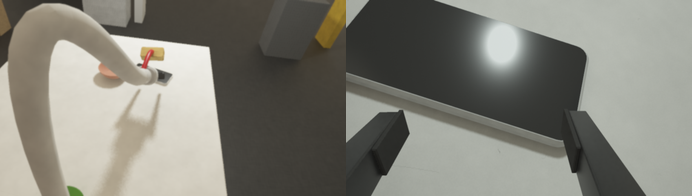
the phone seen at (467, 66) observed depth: 0.14 m
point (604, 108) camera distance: 0.15 m
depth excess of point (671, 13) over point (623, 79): 0.04 m
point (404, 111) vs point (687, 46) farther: point (687, 46)
